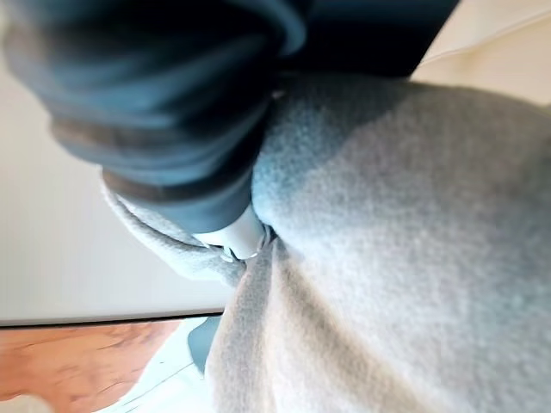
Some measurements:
Q1. How far would I have to move to get from the surface at column 212, row 196 to the surface at column 534, row 95 in a straight line (centimetres)? Round it. Digits only.
A1. 54

Q2. depth of the surface at column 236, row 336
I need it in centimetres. Round it. Digits only.
A2. 11

Q3. Determine the distance from the surface at column 470, row 305 to the surface at column 236, row 336. I need it in centimetres. Round it. Digits only.
A3. 8

Q4. Let me know the depth of the surface at column 212, row 196. I need it in centimetres. Round it. Digits only.
A4. 7

Q5. Next: depth of the surface at column 534, row 95 minus depth of the surface at column 437, row 180. I need it in centimetres. Round it. Digits only.
A5. 33

